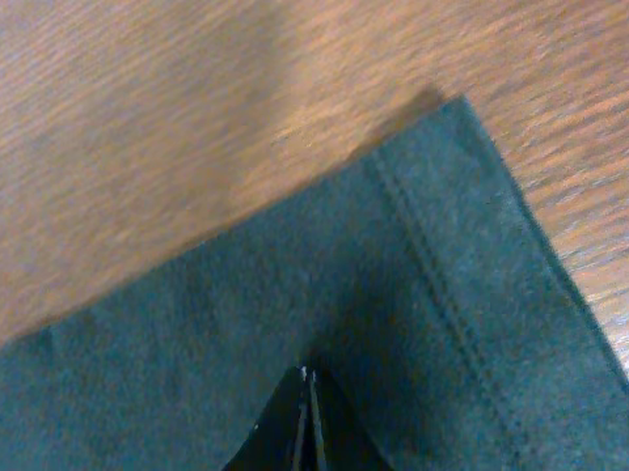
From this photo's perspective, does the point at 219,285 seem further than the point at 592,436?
Yes

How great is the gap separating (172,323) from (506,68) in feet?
0.34

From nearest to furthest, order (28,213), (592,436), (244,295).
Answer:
(592,436) → (244,295) → (28,213)

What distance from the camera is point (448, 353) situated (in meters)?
0.09

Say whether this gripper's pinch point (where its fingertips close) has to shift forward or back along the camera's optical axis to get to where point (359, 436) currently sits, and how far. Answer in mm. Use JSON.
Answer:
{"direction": "back", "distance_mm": 32}

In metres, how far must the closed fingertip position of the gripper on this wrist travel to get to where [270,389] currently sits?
0.01

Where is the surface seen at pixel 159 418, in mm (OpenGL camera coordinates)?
(-41, -48, -111)

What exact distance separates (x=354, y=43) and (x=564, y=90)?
1.91 inches

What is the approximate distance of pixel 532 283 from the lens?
0.09 metres

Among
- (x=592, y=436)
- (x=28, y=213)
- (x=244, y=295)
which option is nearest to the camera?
(x=592, y=436)

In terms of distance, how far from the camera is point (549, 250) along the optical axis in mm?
90

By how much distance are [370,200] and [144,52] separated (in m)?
0.08

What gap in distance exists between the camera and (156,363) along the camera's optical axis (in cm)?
11.2

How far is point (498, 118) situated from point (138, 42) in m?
0.10

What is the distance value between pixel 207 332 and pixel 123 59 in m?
0.08

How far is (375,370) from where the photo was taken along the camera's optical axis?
0.10 meters

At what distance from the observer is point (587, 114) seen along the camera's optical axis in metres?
0.09

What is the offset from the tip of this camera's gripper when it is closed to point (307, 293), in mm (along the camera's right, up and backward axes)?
(0, 20, -8)

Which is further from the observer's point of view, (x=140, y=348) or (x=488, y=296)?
(x=140, y=348)

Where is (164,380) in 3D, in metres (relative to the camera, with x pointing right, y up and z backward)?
(-0.040, -0.038, -0.111)

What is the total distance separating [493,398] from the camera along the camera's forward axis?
0.09 meters

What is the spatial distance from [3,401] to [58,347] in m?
0.03

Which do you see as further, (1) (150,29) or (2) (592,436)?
(1) (150,29)

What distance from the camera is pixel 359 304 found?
99mm

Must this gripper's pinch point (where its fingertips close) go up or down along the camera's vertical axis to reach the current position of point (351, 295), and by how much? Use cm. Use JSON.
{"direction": "up", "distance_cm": 2.1}

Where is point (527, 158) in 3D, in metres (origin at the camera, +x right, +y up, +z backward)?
(0.046, 0.017, -0.092)

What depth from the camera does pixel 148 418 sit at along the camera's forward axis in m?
0.11
